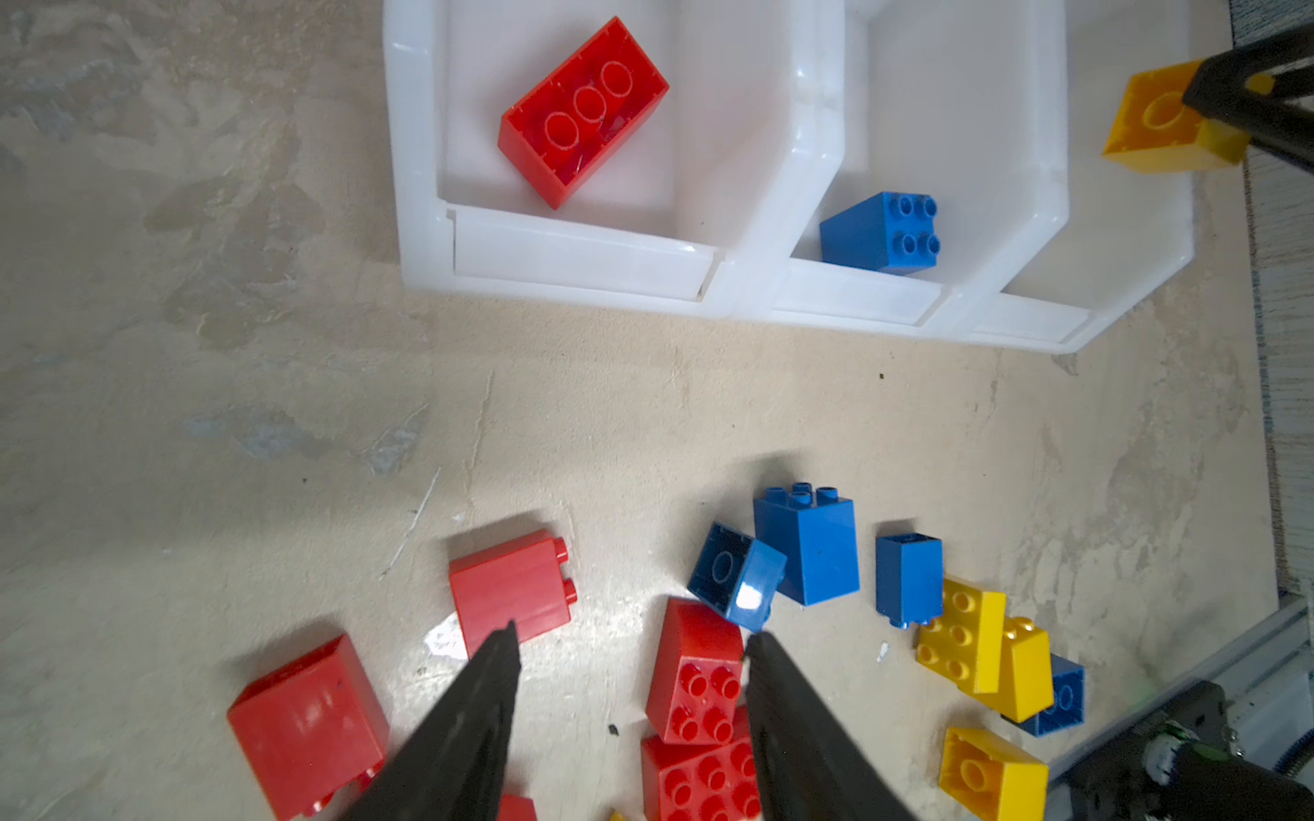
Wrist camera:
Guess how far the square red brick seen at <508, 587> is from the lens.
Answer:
The camera is 0.167 meters from the square red brick seen at <508, 587>.
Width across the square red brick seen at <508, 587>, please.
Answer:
About 0.039 meters, judging by the image.
